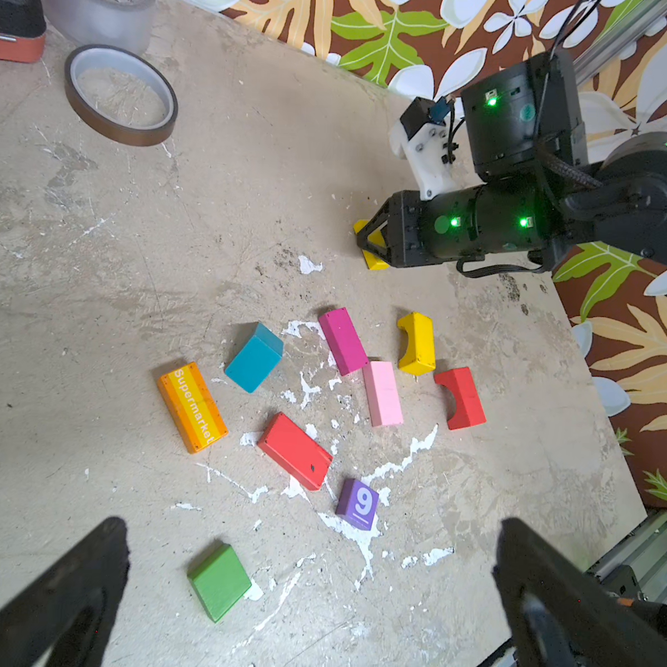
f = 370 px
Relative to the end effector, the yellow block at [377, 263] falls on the right.
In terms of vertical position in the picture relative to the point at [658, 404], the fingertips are further down.
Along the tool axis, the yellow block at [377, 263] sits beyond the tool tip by 14 inches.
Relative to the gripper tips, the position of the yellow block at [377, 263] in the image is higher.
